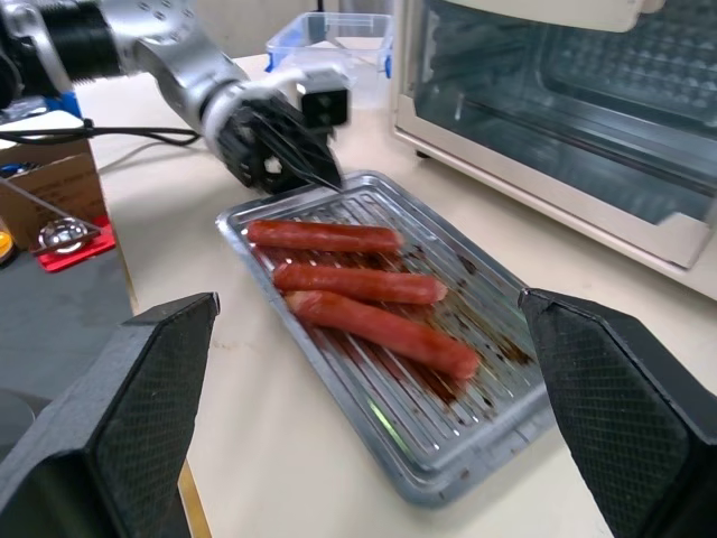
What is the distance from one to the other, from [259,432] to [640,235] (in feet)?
0.89

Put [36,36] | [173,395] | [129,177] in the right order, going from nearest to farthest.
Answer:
[173,395] → [36,36] → [129,177]

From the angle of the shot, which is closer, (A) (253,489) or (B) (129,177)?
(A) (253,489)

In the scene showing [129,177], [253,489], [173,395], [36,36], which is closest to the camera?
[173,395]

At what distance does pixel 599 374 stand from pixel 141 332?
7.6 centimetres

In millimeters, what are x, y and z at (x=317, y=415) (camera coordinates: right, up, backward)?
(-18, -75, -227)

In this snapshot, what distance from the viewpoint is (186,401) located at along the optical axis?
3.23 inches

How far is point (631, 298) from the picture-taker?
29.8cm

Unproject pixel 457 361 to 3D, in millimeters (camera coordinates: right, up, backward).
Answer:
(54, -48, -228)

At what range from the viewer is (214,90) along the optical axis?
312 millimetres

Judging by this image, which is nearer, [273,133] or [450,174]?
[273,133]

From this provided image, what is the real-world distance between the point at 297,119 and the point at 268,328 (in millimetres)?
146

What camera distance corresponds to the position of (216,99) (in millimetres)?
309

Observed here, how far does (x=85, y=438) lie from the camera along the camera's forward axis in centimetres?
5.5

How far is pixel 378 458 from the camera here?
19.9 centimetres

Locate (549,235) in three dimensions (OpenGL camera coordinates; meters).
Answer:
(0.158, 0.026, -0.354)

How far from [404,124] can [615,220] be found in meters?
0.19

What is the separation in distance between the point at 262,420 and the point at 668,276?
269 millimetres

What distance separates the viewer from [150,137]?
472 mm

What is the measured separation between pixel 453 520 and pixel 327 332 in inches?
4.50

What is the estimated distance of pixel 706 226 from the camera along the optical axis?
0.27m

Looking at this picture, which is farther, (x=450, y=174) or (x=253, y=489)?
(x=450, y=174)

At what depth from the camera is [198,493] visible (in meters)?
0.20
